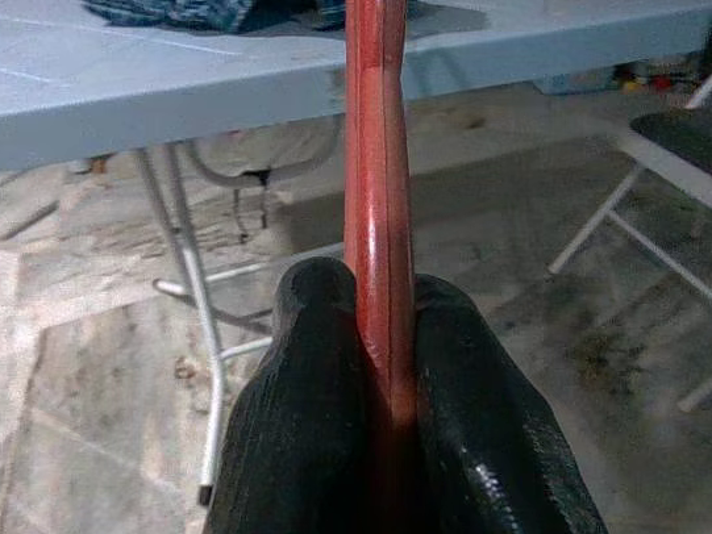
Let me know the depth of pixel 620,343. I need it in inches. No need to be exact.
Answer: It's roughly 45in from the lens.
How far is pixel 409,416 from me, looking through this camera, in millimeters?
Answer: 70mm from the camera.
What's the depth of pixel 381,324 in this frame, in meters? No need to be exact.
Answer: About 0.07m.
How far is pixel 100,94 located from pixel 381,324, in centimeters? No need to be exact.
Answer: Close to 37cm.
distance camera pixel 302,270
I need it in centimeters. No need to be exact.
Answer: I'd estimate 9cm.
